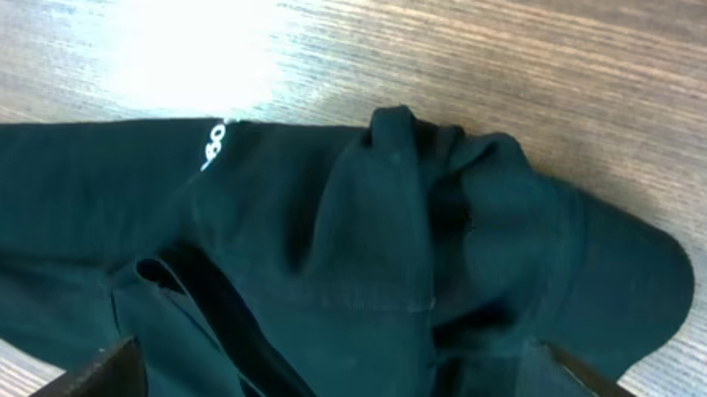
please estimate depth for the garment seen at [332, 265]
202 mm
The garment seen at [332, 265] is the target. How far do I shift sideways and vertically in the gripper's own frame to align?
left 5 mm, down 45 mm
